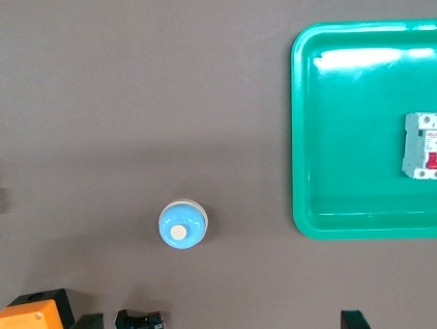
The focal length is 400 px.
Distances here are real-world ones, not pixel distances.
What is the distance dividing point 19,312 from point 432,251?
0.551 meters

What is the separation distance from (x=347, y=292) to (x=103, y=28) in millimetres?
474

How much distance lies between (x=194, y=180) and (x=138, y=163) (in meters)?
0.077

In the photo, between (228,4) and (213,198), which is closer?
(228,4)

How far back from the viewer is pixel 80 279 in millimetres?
578

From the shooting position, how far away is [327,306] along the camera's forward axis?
1.800 ft

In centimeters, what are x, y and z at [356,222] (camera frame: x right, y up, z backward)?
(17.9, -7.5, -50.6)

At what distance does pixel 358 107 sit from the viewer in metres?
0.495

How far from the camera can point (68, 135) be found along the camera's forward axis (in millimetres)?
540

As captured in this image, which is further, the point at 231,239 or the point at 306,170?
the point at 231,239

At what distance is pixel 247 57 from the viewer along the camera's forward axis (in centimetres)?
49.9

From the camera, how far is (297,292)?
0.549m

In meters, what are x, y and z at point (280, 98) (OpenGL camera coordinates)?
(0.080, 0.082, -0.504)

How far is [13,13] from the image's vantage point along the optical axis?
519 millimetres

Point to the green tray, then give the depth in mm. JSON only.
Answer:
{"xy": [350, 130], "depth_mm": 501}

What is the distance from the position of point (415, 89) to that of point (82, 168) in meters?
0.443

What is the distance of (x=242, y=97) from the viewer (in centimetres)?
50.9
